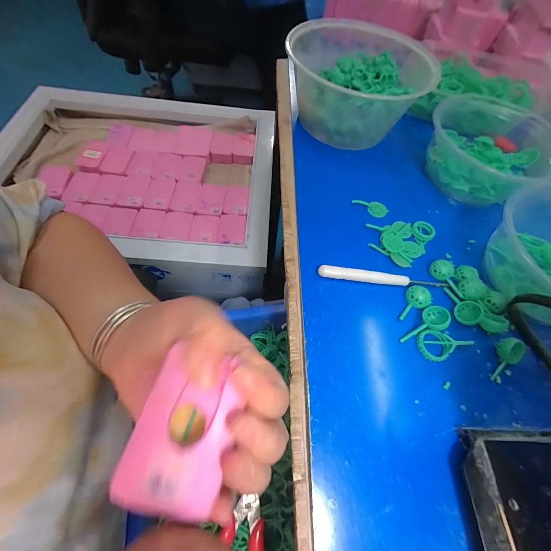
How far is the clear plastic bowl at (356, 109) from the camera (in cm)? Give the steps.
Edge pixels: (294, 79), (440, 79)
Real size ≈ 17.3 cm
Size in the image = 440 - 294 = 146 px
Focal length ≈ 280 px
Distance = focal length · real size / size in the image = 280 · 17.3 / 146 = 33.2 cm
